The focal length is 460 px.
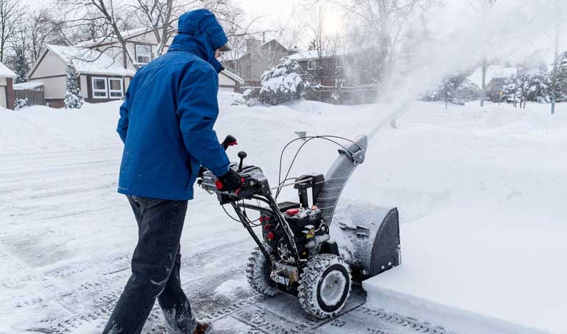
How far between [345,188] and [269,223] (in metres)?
4.34

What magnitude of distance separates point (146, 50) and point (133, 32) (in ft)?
6.04

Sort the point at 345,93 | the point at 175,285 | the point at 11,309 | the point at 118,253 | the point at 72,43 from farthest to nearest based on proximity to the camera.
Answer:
the point at 345,93, the point at 72,43, the point at 118,253, the point at 11,309, the point at 175,285

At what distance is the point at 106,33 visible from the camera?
73.9ft

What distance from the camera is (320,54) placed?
38.8m

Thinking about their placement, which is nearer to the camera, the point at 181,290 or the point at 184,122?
the point at 184,122

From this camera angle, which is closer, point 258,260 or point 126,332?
point 126,332

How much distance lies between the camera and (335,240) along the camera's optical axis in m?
3.98

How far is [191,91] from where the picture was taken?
252 centimetres

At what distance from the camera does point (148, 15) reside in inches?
836

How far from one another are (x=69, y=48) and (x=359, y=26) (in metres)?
19.6

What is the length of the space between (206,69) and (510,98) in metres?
32.5

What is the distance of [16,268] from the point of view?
448 centimetres

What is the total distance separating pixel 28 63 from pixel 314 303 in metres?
55.7

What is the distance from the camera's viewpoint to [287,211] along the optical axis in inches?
136

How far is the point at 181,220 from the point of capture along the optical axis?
8.95ft

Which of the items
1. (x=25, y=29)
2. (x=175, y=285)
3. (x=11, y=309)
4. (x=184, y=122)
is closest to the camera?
(x=184, y=122)

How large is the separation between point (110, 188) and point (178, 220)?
6.02 m

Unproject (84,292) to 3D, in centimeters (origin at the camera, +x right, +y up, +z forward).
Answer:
(-169, -107, 395)

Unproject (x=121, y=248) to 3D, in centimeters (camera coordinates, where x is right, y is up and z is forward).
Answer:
(-177, -89, 508)

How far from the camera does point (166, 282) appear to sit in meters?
2.87

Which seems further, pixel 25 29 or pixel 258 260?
pixel 25 29

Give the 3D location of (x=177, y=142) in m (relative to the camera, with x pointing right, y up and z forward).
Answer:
(-0.60, 0.14, 2.64)
